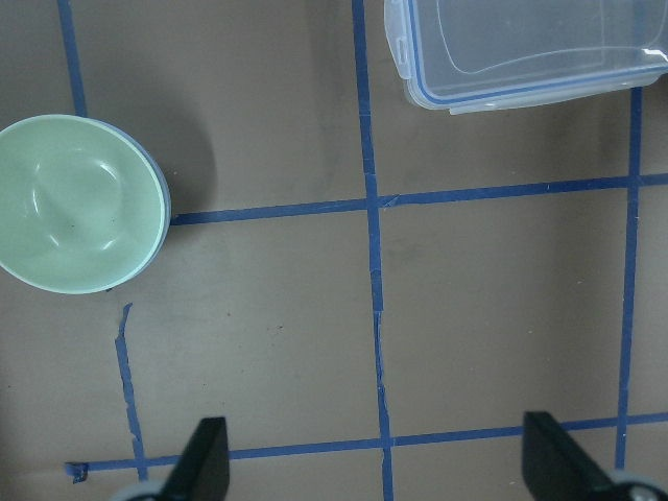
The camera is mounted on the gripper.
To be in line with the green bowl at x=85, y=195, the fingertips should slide 22.7 centimetres to the left.
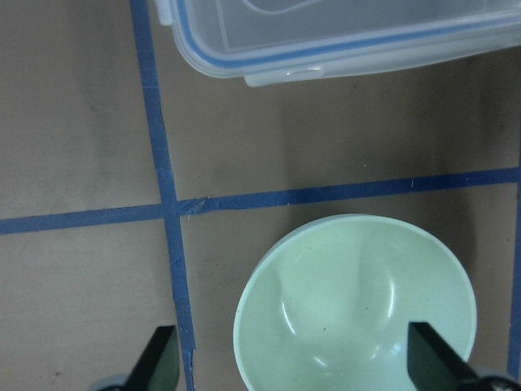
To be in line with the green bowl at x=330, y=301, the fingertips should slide 3.4 centimetres to the right.
